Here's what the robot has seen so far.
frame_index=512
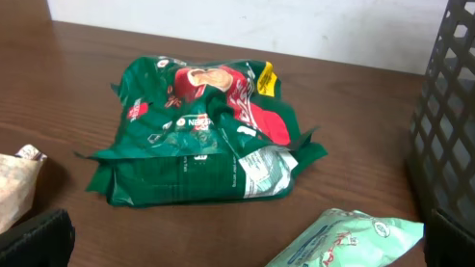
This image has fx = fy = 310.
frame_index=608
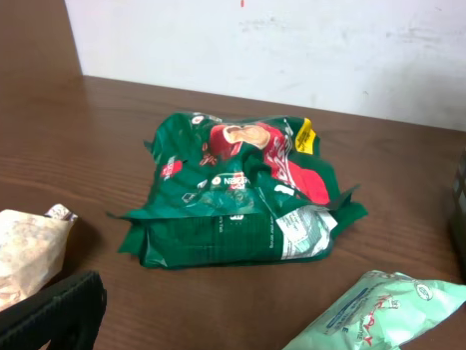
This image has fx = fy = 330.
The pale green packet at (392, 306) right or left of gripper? Right.
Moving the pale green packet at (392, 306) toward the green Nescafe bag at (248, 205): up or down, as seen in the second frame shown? Up.
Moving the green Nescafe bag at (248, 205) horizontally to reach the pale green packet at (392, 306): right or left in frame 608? Right.
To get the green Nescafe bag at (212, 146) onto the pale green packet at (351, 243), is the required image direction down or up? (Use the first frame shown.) Down.
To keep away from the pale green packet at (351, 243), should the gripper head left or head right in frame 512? Left.
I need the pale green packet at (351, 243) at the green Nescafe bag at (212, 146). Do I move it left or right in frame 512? Left.
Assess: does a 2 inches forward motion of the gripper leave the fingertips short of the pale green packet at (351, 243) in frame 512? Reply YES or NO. YES.
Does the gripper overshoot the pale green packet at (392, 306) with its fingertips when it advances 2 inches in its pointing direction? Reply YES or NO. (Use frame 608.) NO.
